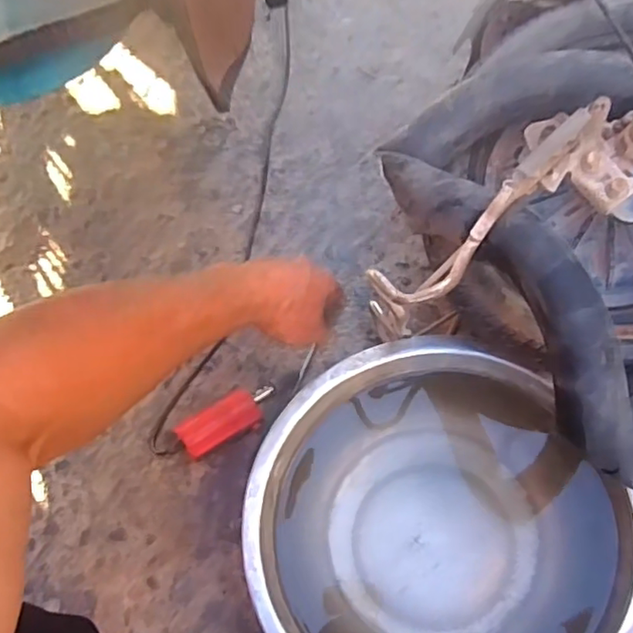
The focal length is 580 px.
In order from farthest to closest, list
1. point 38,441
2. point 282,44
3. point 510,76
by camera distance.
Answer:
point 282,44, point 510,76, point 38,441

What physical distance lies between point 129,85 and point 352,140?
30.6cm

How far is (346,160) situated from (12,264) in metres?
0.431

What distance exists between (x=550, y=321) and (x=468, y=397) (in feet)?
1.129

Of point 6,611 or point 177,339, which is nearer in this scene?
point 6,611

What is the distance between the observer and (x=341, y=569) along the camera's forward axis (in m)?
0.552

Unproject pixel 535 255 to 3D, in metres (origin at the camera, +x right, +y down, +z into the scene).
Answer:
(0.161, -0.039, 0.438)

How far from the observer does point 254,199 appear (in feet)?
2.585

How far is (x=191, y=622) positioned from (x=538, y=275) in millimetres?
469

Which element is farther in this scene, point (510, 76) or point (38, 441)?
point (510, 76)

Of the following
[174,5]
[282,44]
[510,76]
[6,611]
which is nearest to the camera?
[6,611]

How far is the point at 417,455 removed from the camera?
600 mm

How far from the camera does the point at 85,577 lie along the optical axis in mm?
573

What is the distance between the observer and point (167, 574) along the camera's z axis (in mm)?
580

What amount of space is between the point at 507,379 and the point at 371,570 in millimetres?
239

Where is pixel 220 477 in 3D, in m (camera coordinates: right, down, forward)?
(-0.105, 0.183, 0.626)

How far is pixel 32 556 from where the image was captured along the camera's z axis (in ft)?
1.935

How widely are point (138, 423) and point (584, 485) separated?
488 millimetres

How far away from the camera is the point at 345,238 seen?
0.764 meters

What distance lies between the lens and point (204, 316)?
416 millimetres

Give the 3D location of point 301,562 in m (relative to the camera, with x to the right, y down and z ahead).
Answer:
(-0.015, 0.244, 0.536)

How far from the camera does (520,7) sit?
62.2cm

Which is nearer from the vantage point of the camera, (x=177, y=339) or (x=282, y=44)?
(x=177, y=339)
